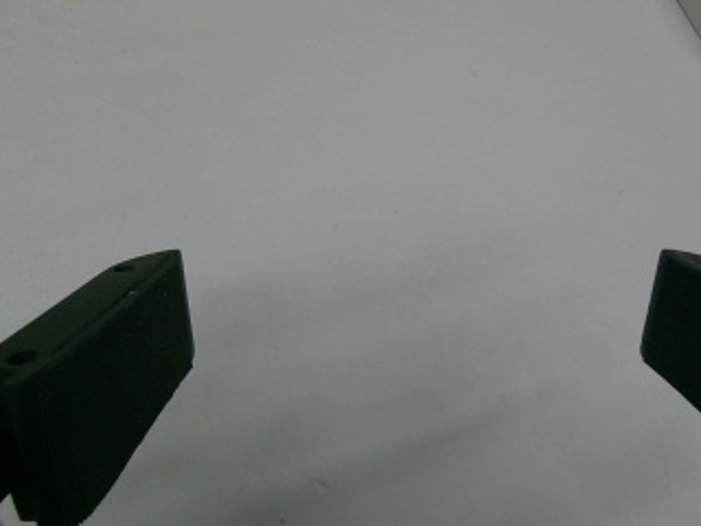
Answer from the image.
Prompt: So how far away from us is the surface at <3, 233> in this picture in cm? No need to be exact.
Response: about 14 cm

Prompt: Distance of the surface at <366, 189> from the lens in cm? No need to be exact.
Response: about 16 cm

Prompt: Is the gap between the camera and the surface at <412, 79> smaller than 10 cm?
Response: no

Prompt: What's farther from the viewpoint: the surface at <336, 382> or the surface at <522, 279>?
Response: the surface at <522, 279>

